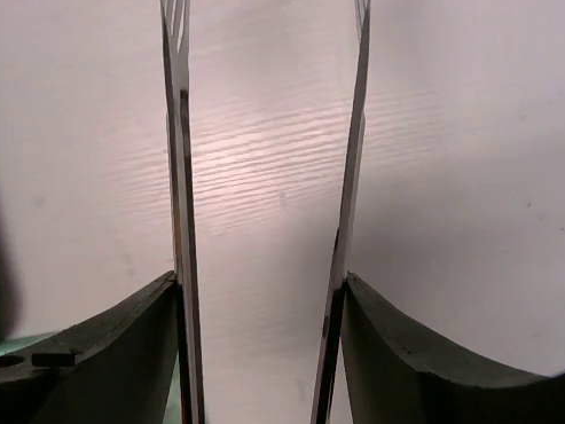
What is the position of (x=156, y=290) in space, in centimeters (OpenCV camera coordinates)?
(-3.5, 2.2, 12.3)

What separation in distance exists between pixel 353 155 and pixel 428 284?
8.4 cm

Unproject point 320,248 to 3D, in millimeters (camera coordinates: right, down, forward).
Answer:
(22, 21, 258)

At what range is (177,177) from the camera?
264mm

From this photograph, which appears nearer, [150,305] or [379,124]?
[150,305]

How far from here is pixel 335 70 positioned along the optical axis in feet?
0.815

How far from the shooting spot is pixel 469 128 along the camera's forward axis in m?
0.241

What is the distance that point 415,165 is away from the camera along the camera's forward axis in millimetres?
247

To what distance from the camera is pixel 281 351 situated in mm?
266

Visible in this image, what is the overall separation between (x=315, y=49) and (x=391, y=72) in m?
0.043

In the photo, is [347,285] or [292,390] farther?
[292,390]

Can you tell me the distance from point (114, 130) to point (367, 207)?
15.6 cm

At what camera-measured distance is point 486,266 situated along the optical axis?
246 millimetres

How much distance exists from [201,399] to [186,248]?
9.7 cm

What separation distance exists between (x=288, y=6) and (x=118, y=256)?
0.176m

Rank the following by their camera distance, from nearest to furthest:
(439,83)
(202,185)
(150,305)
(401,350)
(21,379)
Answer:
(21,379)
(401,350)
(150,305)
(439,83)
(202,185)

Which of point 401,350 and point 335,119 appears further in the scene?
point 335,119

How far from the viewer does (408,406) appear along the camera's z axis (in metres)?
0.070

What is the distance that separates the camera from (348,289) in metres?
0.129

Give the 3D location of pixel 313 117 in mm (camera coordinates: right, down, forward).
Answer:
(17, -52, 252)

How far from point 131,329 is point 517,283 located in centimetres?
22.0

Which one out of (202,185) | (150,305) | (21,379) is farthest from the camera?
(202,185)

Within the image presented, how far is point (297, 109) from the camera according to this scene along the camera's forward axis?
0.830 ft
